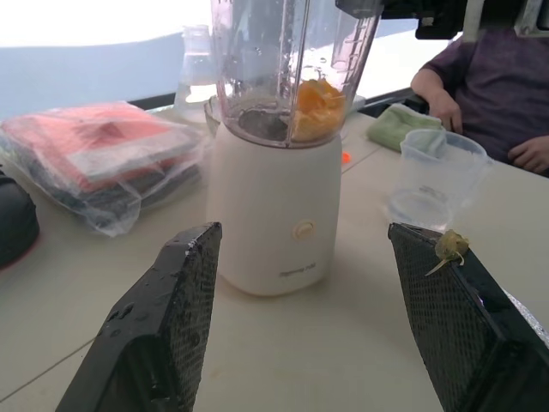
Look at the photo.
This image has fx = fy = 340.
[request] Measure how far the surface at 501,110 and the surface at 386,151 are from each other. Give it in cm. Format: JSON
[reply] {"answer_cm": 56.0}
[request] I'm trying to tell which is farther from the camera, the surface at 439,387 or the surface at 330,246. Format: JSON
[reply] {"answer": "surface at 330,246"}
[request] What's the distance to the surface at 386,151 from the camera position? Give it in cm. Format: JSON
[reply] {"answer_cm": 62.4}
